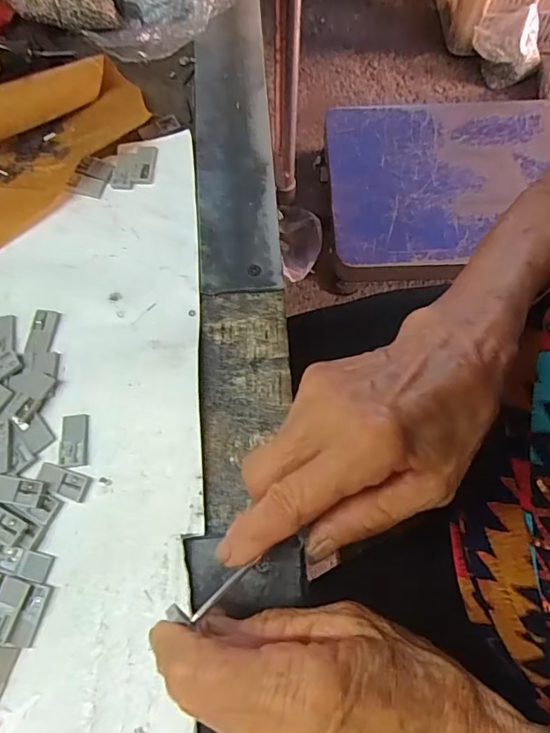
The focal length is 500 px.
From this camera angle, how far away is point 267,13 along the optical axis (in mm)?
1557

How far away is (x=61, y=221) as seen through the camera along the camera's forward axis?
330mm

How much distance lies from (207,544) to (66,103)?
1.057ft

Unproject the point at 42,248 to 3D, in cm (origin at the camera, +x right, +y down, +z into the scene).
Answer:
(-15.0, -7.6, 32.3)

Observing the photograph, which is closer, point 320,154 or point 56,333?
point 56,333

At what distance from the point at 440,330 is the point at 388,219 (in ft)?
2.704

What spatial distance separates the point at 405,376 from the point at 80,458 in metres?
0.174

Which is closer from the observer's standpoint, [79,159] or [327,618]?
[327,618]

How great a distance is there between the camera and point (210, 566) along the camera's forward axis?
23.8 centimetres

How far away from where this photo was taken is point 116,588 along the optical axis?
9.66 inches

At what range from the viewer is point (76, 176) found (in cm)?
34.1

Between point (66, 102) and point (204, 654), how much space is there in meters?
0.369

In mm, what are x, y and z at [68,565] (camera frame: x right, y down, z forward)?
(-103, 99, 249)

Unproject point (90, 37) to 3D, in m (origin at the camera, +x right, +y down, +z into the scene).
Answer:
(-0.141, -0.253, 0.383)

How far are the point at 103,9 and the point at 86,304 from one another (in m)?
0.262

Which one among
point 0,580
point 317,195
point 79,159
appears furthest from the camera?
point 317,195

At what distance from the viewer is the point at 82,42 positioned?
1.274 ft

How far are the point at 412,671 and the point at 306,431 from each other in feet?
0.289

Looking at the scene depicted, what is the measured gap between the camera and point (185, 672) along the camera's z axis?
0.495 feet

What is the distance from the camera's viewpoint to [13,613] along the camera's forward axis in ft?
0.782

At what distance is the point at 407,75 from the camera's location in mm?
1347

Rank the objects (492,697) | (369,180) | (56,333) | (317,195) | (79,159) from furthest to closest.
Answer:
(317,195)
(369,180)
(79,159)
(56,333)
(492,697)

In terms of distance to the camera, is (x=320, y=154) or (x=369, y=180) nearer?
(x=369, y=180)
